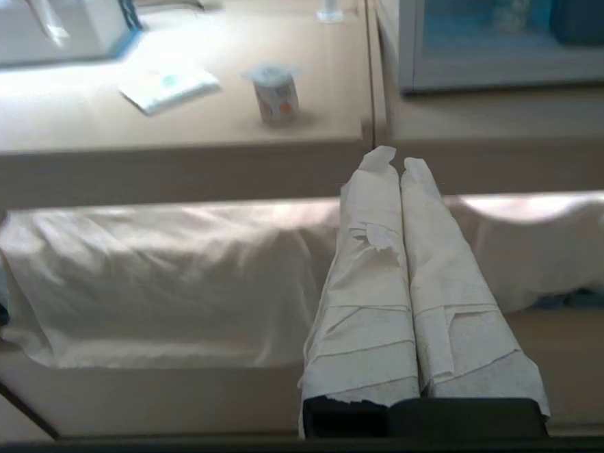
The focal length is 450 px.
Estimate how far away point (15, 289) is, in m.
0.89
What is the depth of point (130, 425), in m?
1.10
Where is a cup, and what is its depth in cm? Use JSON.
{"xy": [275, 94], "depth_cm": 56.0}
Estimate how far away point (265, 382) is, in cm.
95.6
